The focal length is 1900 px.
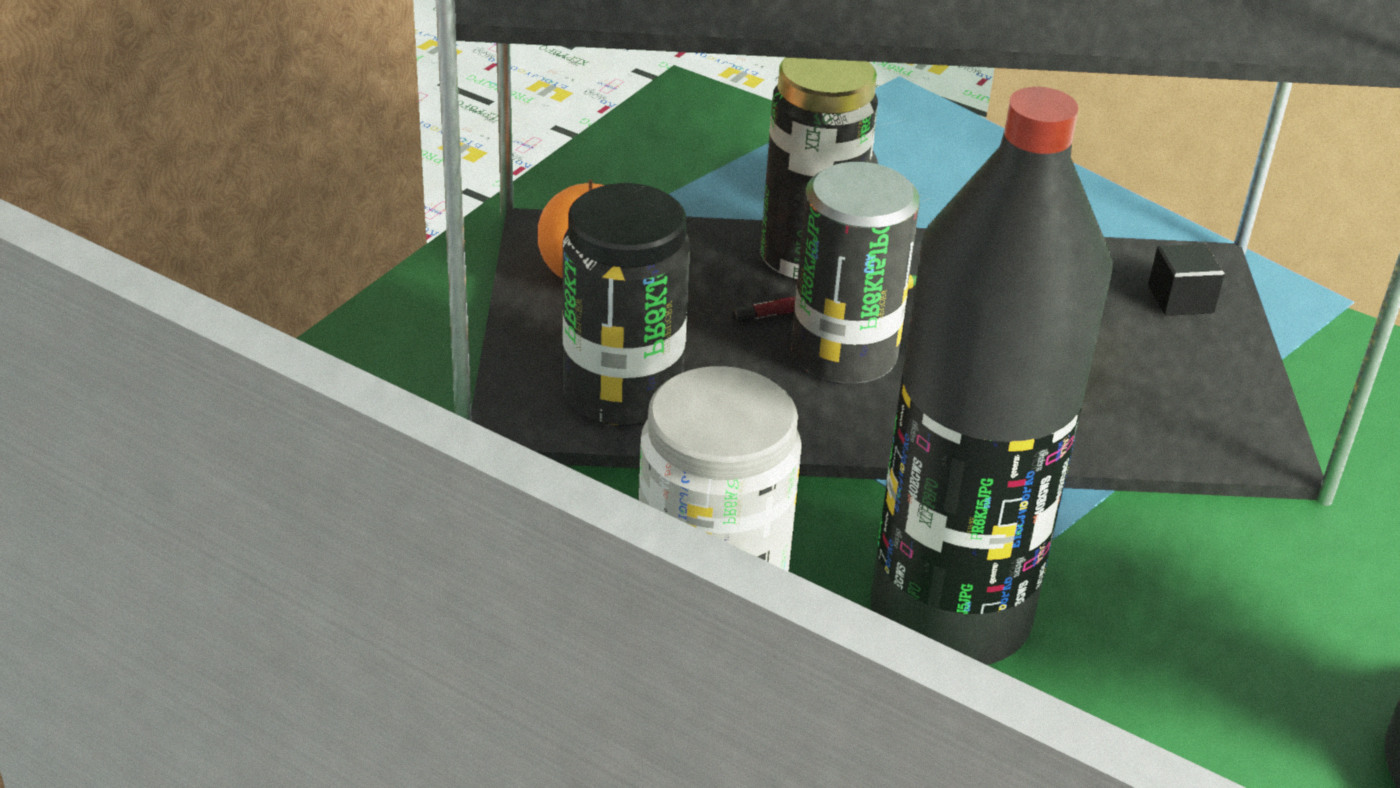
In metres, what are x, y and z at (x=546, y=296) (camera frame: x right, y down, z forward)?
(-0.098, -0.062, 1.205)

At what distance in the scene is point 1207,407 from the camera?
3.766ft

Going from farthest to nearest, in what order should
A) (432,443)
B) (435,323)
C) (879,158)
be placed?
(879,158)
(435,323)
(432,443)

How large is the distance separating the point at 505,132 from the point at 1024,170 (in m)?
0.495

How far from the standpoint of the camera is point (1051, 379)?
0.870m

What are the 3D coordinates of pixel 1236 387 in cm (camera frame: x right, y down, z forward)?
(33.0, -0.4, 116.5)

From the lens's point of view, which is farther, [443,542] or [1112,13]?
[1112,13]

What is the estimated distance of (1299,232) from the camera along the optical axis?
2541 millimetres

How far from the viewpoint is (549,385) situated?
1136 mm

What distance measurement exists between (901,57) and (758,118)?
48.8 cm

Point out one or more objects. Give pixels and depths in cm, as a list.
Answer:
- can (853, 271): 109.1 cm
- block (1186, 279): 120.1 cm

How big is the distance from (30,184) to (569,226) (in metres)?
0.472

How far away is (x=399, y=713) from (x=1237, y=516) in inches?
20.40

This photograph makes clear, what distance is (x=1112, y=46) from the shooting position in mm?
930

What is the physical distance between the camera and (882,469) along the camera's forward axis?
1.092 meters

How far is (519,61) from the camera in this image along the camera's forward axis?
9.809ft

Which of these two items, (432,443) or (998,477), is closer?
(432,443)

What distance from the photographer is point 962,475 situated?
2.975 feet
